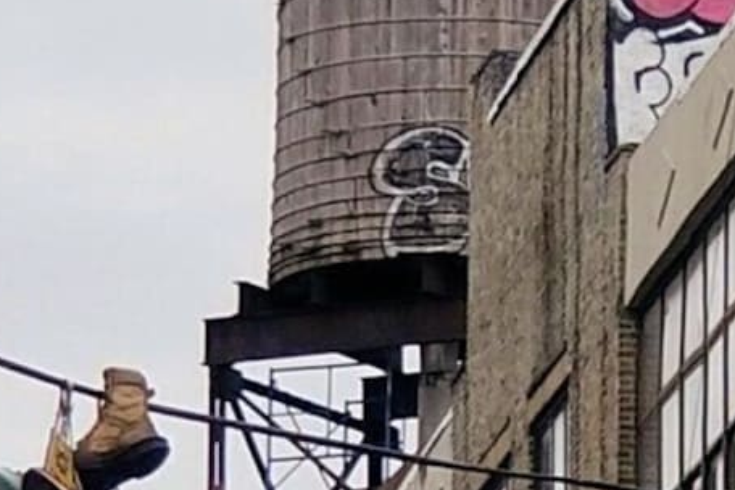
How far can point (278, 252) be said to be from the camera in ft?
203

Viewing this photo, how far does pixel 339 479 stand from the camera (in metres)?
64.2

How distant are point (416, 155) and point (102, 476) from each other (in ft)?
122

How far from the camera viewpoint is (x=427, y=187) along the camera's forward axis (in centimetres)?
6081

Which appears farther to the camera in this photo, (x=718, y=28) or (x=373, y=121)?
(x=373, y=121)

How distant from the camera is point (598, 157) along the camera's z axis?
41973 millimetres

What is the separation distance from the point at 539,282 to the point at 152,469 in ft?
67.2

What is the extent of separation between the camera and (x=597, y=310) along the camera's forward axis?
41722mm

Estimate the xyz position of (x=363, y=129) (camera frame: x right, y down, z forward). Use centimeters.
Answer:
(-4, -129, 6080)

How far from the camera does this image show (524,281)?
1760 inches

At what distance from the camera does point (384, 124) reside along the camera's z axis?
6082 centimetres

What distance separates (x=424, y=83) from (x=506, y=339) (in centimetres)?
1568

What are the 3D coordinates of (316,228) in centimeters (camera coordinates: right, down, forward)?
(-57, -19, 6118)

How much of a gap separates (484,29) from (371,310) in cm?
339

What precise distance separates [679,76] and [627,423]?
9.59ft

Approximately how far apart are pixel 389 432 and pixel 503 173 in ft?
56.4

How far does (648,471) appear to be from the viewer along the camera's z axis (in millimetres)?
40463

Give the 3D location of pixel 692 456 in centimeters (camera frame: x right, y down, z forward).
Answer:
(235, 153, 3930)

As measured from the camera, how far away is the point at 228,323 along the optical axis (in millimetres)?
61638

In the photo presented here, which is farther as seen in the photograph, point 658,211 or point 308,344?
point 308,344

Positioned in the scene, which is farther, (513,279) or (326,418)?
(326,418)
